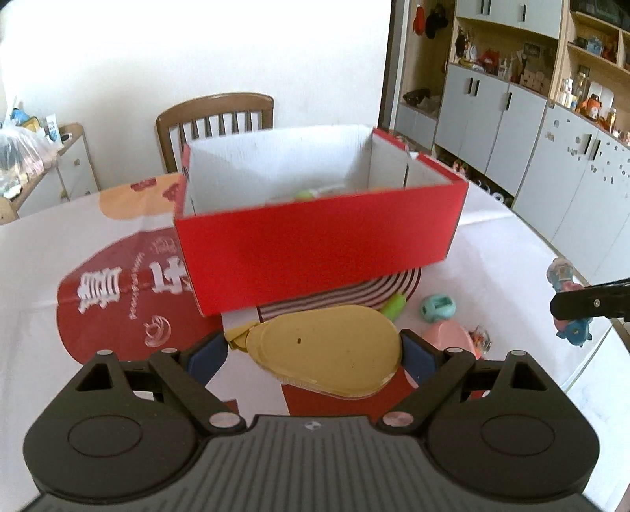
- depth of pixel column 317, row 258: 0.26 m
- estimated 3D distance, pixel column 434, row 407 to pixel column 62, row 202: 0.99 m
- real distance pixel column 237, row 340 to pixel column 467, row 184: 0.26 m
